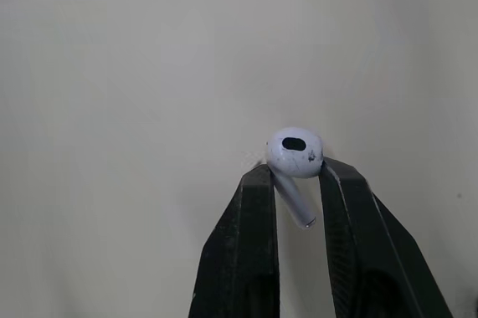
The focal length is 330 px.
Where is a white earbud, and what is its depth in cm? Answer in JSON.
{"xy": [295, 154], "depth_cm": 9.3}
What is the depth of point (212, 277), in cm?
6.1
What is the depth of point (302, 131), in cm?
9.5
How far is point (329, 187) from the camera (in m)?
0.083
